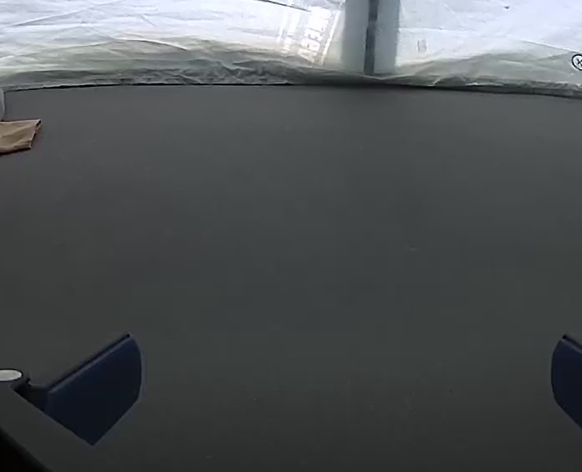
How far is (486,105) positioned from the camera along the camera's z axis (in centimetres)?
90.1

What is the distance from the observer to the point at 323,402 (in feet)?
1.507

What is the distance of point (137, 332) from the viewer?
1.707 ft

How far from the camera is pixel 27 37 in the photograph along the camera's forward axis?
0.934m

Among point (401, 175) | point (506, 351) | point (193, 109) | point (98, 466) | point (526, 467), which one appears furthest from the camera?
point (193, 109)

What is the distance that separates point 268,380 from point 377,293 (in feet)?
0.460

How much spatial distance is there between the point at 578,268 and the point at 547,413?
0.199 m

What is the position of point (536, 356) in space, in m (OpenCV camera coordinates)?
(0.203, 0.104, 0.487)

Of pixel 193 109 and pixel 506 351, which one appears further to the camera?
pixel 193 109

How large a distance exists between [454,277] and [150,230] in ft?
1.022

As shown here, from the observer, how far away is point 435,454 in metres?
0.416

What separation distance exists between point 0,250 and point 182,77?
0.472 m

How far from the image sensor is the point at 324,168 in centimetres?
74.1

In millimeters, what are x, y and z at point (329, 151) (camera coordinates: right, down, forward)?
(47, -106, 779)

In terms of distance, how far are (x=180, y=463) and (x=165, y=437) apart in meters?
0.026

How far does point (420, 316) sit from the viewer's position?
535 millimetres

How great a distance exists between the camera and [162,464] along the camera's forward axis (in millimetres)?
413

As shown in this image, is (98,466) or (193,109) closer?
(98,466)

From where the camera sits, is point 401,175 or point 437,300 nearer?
point 437,300

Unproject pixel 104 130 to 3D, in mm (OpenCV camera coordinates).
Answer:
(-259, -142, 830)

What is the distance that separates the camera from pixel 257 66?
0.961 meters

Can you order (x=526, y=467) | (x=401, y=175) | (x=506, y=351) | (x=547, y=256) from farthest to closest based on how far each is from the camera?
(x=401, y=175), (x=547, y=256), (x=506, y=351), (x=526, y=467)

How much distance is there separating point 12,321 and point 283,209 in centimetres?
30.6
